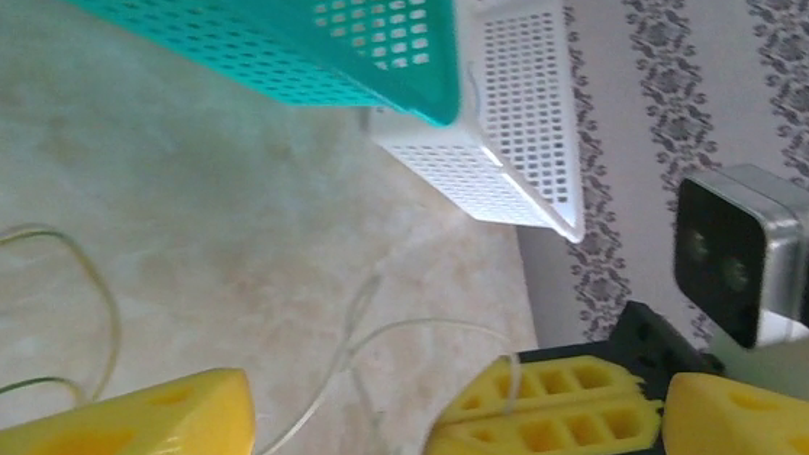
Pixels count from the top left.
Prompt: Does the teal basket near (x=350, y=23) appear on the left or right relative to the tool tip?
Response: left

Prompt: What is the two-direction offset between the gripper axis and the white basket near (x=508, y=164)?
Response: 35 mm to the right; 87 mm down

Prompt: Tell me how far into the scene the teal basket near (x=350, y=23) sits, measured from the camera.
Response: 373 mm

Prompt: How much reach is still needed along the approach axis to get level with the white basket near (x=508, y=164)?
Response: 300 mm

